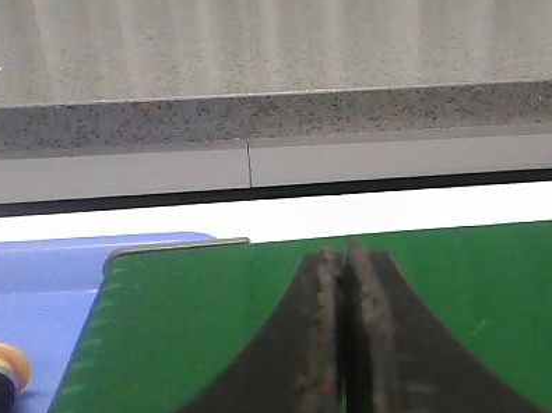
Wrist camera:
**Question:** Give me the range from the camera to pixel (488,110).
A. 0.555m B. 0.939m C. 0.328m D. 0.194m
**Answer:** A

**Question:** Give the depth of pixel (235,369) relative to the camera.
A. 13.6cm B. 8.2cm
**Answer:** B

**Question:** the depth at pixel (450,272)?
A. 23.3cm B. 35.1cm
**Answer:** B

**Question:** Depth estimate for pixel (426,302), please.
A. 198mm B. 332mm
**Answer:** B

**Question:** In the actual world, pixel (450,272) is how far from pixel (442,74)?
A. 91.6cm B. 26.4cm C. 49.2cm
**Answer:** B

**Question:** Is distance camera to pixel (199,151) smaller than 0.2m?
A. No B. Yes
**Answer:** A

